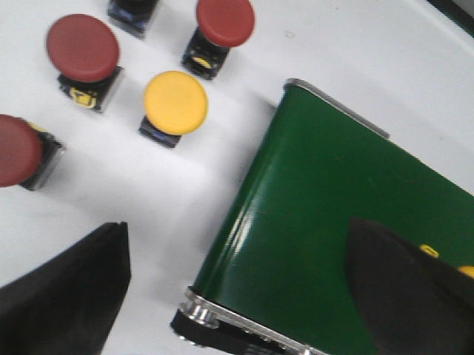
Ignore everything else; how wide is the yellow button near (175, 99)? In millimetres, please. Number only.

36

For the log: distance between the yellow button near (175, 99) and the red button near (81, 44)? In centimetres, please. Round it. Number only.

6

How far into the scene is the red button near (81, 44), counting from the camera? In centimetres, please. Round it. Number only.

20

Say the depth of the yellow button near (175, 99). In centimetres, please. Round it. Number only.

21

